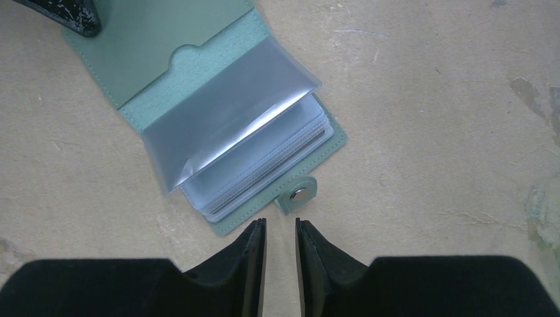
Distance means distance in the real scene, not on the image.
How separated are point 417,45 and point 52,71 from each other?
23.7cm

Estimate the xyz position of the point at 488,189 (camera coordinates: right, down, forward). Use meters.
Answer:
(0.139, 0.019, 0.193)

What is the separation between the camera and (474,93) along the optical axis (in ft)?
0.633

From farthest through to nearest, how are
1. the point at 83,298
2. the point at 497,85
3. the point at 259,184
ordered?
1. the point at 497,85
2. the point at 259,184
3. the point at 83,298

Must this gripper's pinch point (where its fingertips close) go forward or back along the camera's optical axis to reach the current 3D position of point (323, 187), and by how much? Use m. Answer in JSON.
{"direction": "forward", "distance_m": 0.041}

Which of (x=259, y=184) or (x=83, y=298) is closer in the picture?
(x=83, y=298)

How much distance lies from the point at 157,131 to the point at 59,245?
0.317 ft

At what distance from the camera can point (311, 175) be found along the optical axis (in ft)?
0.610

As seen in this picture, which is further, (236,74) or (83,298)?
(236,74)

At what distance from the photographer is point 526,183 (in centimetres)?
19.5

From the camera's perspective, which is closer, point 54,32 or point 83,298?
point 83,298

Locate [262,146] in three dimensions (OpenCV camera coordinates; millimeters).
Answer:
(-13, -8, 163)

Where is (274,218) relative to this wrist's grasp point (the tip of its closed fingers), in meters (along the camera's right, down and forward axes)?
(-0.005, 0.001, 0.040)

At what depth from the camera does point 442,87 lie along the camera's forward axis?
192 mm

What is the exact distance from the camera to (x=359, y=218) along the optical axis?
0.619ft

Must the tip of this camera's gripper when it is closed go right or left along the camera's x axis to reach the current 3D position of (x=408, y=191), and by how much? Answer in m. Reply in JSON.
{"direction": "right", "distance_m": 0.084}

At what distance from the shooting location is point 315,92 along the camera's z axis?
18.7 centimetres

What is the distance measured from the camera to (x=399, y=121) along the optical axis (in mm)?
190

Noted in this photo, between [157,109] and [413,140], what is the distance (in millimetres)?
168

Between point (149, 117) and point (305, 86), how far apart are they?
4.00 inches

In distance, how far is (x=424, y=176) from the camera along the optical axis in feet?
0.626

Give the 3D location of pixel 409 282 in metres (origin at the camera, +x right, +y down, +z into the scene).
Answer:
(0.014, 0.014, 0.032)

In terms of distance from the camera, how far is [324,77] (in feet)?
0.614

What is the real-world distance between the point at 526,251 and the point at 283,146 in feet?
0.605

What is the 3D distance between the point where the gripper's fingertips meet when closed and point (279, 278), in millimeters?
56

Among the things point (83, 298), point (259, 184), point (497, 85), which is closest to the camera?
point (83, 298)
